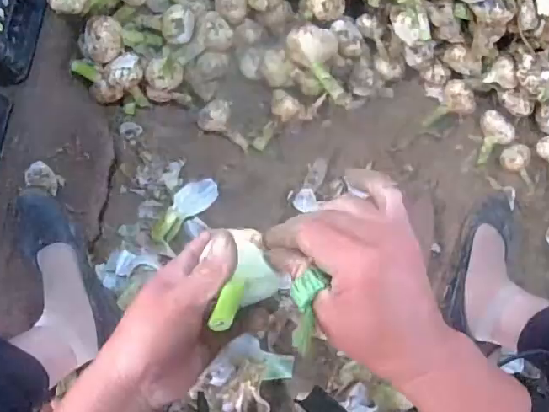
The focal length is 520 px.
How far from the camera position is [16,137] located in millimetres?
581

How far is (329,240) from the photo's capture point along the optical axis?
0.277 meters

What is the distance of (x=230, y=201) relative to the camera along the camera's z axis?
71.2cm

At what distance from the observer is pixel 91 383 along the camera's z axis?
0.896ft

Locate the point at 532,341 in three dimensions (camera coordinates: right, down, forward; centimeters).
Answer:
(29.5, 14.1, 51.7)

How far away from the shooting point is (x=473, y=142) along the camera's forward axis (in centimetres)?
73.1

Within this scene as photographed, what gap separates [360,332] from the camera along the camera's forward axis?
0.265 meters

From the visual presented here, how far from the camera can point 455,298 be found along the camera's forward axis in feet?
2.076

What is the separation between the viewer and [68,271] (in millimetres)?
577

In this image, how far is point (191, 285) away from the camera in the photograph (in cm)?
29.4

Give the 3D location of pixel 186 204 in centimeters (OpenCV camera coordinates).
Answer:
(-11.4, -0.2, 67.0)
